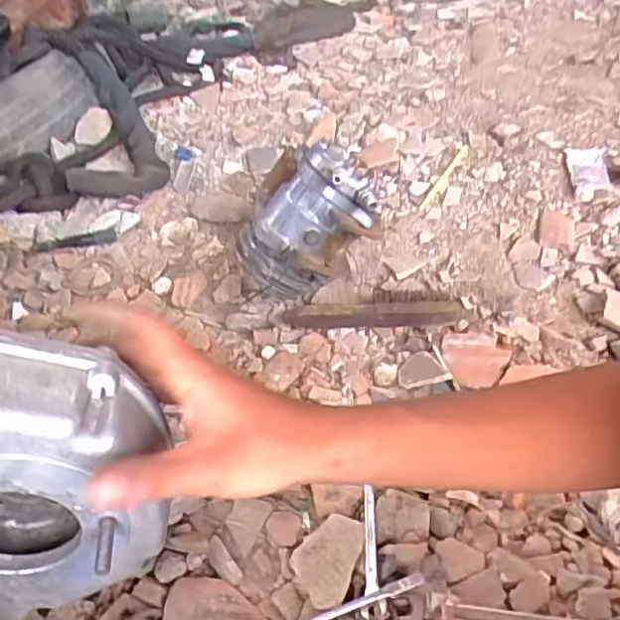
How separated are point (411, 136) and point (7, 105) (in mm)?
766

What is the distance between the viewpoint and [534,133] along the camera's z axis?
1141 millimetres

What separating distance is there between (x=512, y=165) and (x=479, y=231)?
192mm

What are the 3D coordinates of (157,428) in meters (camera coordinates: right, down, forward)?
(-0.089, 0.069, 0.346)

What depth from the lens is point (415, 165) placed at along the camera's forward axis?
42.06 inches

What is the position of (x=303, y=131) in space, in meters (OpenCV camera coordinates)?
(-0.013, -0.367, 1.223)

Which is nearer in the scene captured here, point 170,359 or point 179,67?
point 170,359

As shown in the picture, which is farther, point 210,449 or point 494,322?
point 494,322

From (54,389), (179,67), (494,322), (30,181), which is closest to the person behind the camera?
(54,389)

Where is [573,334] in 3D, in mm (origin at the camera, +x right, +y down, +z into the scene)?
(341, 31, 767)

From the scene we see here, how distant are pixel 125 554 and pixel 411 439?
0.582 ft

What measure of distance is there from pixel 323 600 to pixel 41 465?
35.8 centimetres

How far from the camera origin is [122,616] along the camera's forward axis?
56.4 centimetres

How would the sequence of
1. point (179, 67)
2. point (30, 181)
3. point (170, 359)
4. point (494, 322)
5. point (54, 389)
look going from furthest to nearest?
point (179, 67), point (30, 181), point (494, 322), point (170, 359), point (54, 389)

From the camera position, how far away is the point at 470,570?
0.581 meters

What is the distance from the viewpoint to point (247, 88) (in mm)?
1400

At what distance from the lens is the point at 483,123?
46.95 inches

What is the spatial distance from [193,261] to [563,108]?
2.714 feet

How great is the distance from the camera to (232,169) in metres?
1.129

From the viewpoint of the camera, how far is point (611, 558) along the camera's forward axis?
579mm

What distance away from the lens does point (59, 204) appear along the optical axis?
1060 mm

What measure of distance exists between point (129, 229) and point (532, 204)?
0.675 metres

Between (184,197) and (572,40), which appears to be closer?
(184,197)
